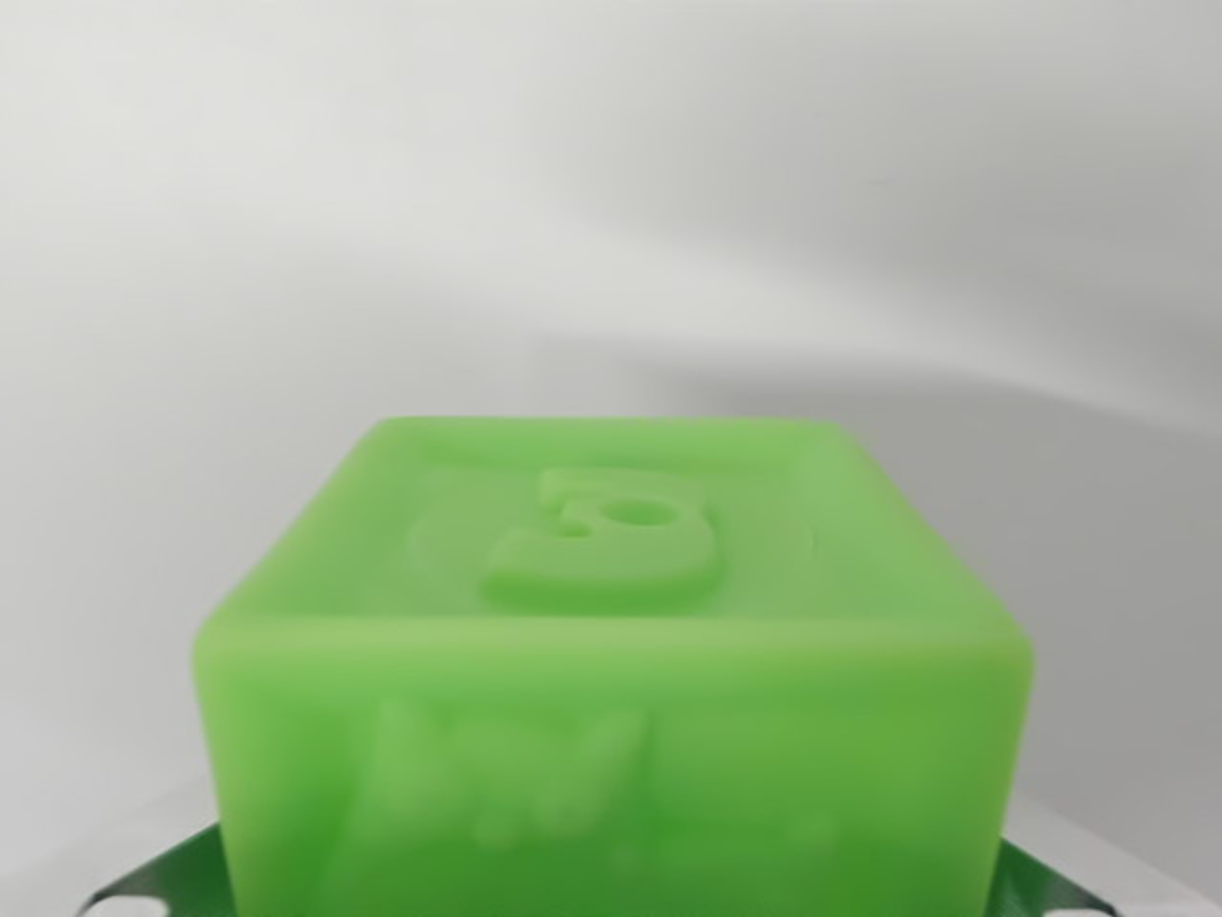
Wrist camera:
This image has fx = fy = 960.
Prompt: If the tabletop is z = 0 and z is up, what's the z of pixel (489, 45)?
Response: about 0.0 centimeters

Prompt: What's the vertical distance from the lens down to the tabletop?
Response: about 15.8 centimeters

